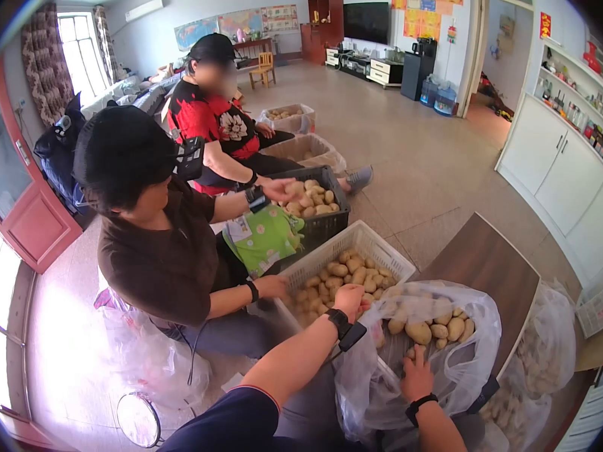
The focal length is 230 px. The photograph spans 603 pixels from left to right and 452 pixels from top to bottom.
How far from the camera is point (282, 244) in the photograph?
0.81 metres

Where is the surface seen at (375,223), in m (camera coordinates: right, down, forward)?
(0.427, -0.016, 1.297)

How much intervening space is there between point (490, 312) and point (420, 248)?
71.5 centimetres

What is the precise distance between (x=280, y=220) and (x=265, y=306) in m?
0.45

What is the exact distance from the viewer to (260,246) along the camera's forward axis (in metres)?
0.80

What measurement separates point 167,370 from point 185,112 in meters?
1.02

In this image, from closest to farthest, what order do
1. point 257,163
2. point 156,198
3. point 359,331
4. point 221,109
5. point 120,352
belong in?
point 156,198
point 359,331
point 120,352
point 221,109
point 257,163

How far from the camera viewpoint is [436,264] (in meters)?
0.89

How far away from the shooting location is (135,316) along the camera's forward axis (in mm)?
706

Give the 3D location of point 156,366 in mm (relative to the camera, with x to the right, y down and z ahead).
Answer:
(-578, 548, 656)

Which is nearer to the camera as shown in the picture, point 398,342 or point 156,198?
point 156,198

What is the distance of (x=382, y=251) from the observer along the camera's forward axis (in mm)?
913

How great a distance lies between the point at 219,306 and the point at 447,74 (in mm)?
3636

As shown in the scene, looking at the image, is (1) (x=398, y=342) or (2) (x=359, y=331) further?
(1) (x=398, y=342)

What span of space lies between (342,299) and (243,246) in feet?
1.34

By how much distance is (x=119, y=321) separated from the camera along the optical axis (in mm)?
639

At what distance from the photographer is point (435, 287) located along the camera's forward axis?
691mm

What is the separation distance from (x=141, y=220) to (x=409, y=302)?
781 mm

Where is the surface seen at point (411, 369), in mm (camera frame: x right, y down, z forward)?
(312, 402, 507)

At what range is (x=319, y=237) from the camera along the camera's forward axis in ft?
3.34

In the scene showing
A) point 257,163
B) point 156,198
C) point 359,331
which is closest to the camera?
point 156,198

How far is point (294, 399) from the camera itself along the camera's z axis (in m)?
0.40

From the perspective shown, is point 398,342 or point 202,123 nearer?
point 398,342
